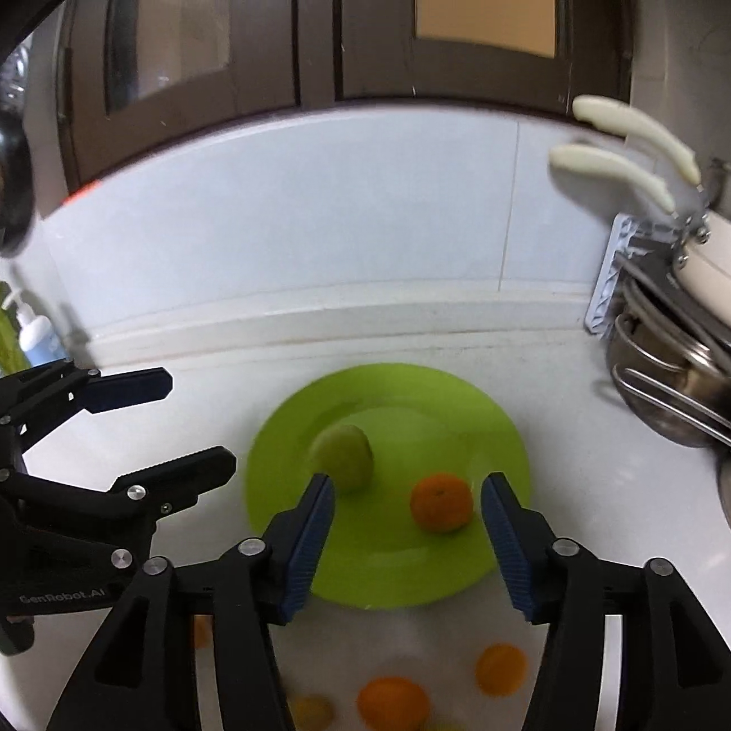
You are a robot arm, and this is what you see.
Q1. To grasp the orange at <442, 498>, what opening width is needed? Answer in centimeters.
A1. About 4.2cm.

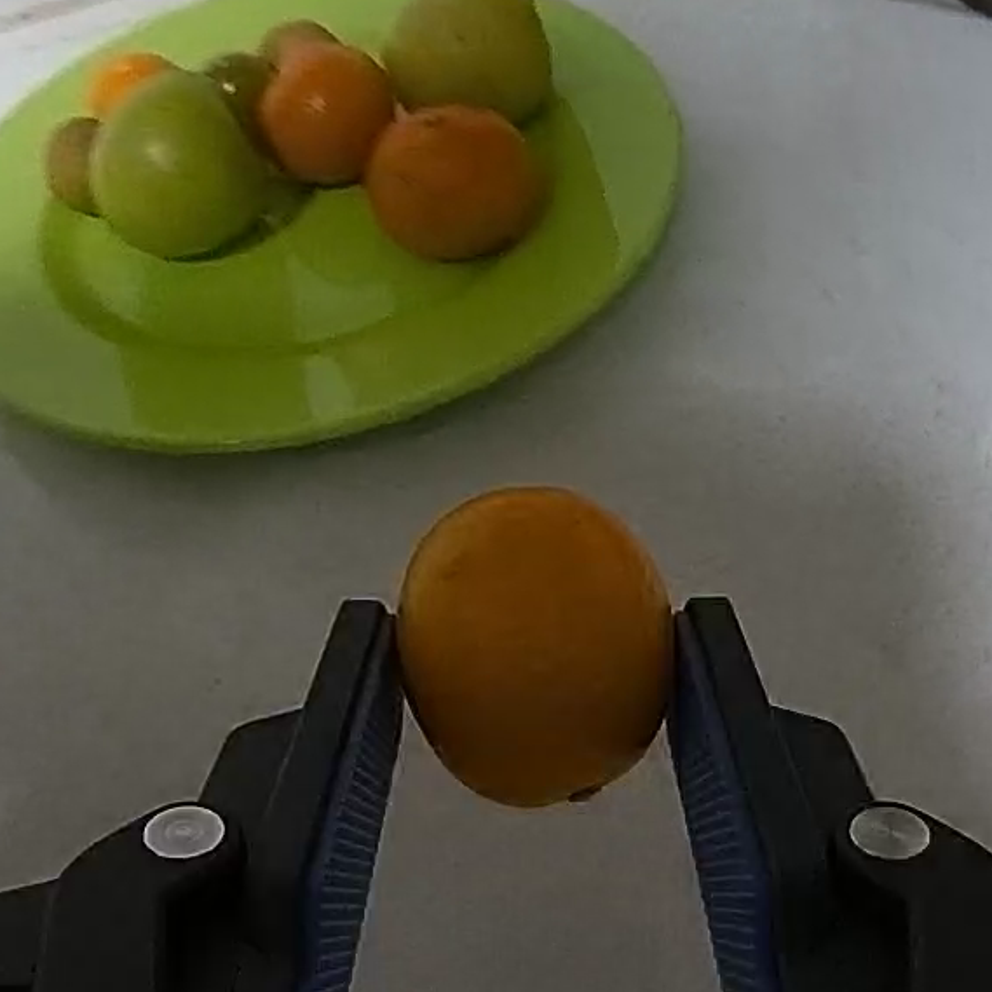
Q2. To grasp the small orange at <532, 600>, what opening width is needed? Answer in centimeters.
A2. About 2.8cm.

